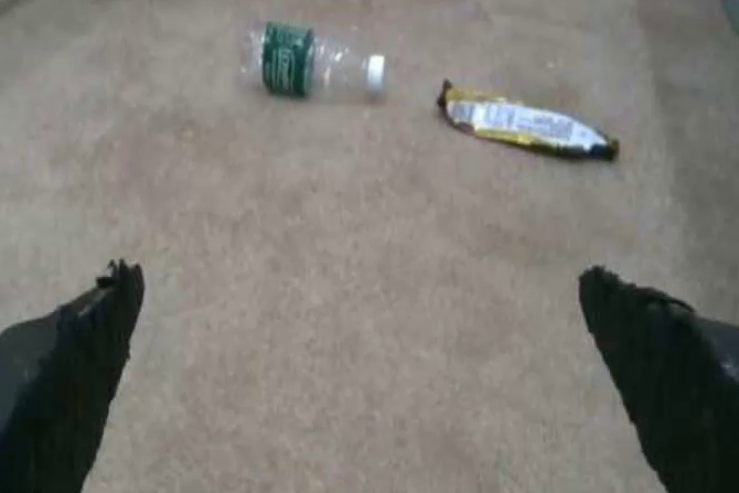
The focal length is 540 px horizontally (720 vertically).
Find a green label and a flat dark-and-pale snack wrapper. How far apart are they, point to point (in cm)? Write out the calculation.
Green label: pixel (287, 60), depth ≈ 64.3 cm
Flat dark-and-pale snack wrapper: pixel (526, 121), depth ≈ 60.4 cm
Difference in the image plane ≈ 27.9 cm
Depth difference = 64.3 - 60.4 = 3.9 cm
Distance = sqrt(difference in the image plane^2 + depth difference^2) = sqrt(27.9^2 + 3.9^2) = 28.2 cm
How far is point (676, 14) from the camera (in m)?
0.846
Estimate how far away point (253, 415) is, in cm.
38.1
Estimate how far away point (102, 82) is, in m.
0.694
